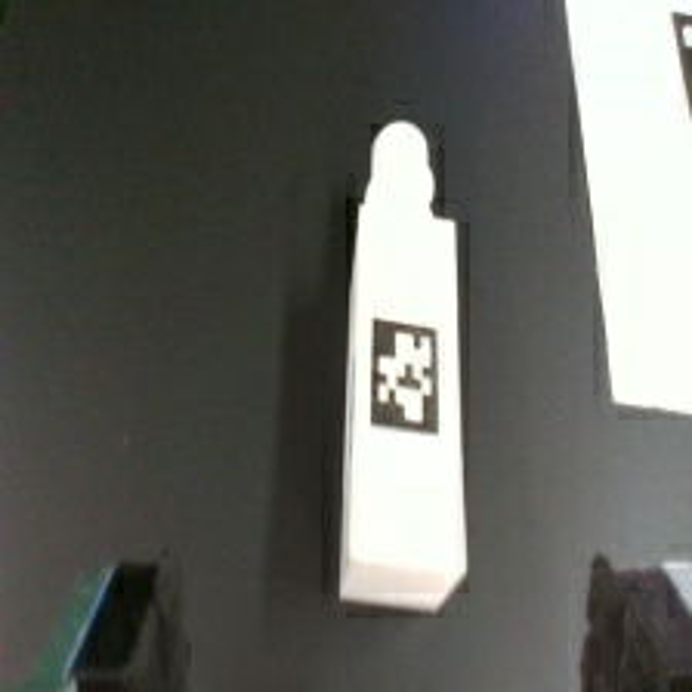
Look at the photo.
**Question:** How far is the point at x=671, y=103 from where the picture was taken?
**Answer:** Its depth is about 221 millimetres.

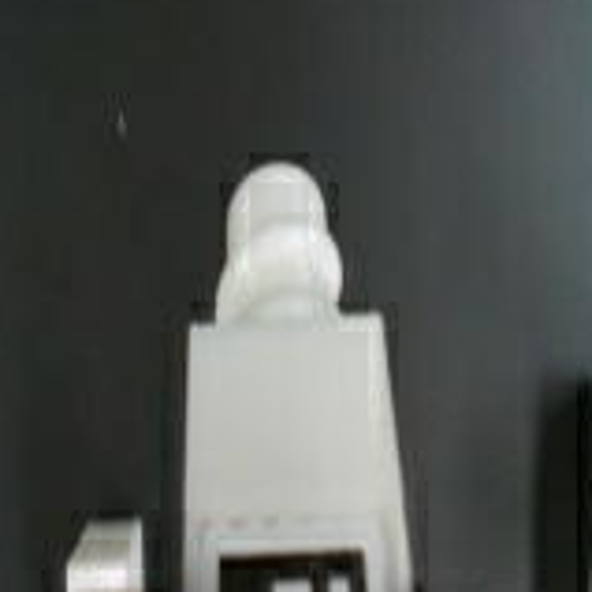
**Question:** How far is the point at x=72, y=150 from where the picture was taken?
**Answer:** Its depth is about 220 millimetres.

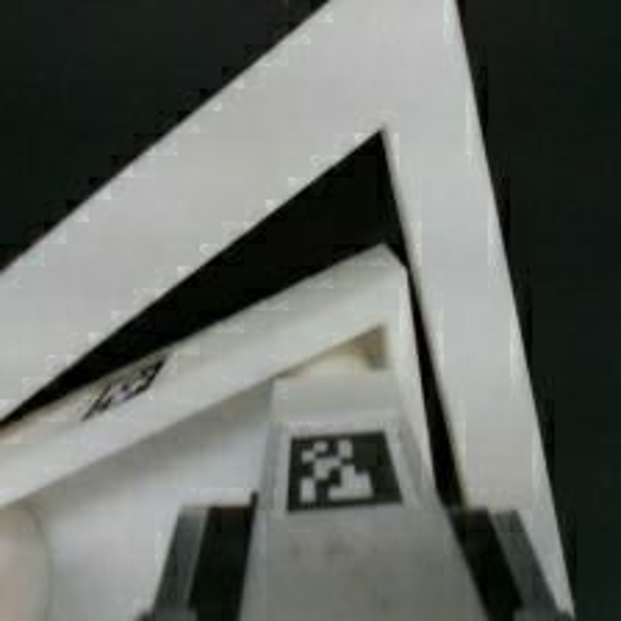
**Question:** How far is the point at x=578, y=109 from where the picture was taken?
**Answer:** Its depth is about 132 millimetres.

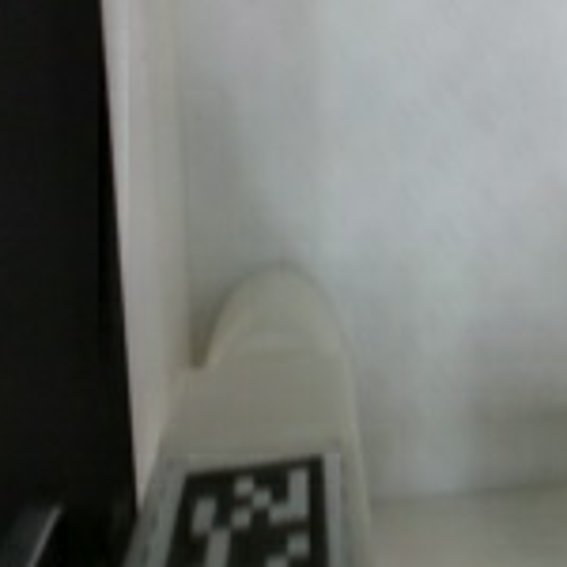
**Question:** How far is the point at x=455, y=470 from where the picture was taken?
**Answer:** Its depth is about 151 millimetres.

